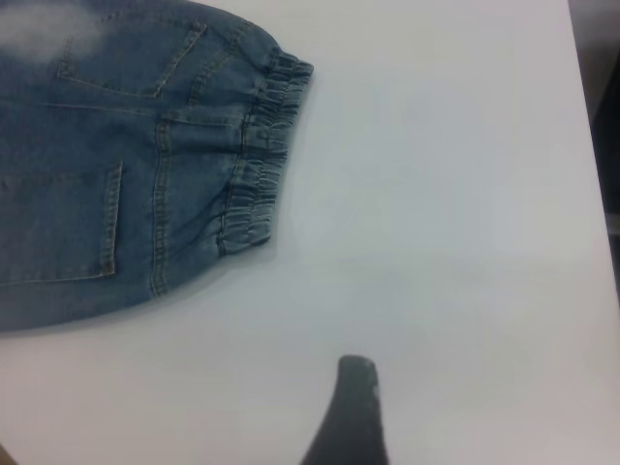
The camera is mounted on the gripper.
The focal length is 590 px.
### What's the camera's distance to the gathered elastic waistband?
The camera is separated from the gathered elastic waistband by 52.4 cm.

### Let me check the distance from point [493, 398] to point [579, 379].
In the real scene, point [493, 398] and point [579, 379] are separated by 6.2 cm, point to point.

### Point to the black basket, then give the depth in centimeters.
I can't see the black basket here.

